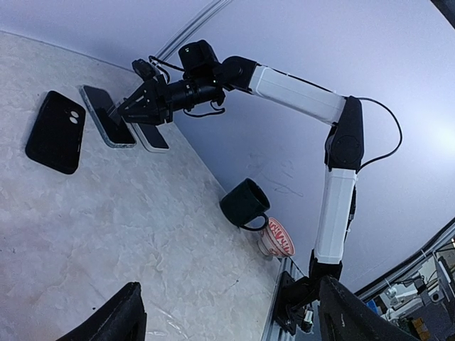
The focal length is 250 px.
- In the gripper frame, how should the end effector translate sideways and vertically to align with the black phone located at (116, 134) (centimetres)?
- Go 19.4 cm left and 3.4 cm down.
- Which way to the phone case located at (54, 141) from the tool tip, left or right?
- I'd say left.
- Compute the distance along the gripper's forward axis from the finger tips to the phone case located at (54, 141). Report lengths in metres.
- The phone case located at (54, 141): 0.205 m.
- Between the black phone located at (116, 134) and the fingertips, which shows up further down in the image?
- In the image, the fingertips appear further down.
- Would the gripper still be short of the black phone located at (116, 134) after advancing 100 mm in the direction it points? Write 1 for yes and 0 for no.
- 1
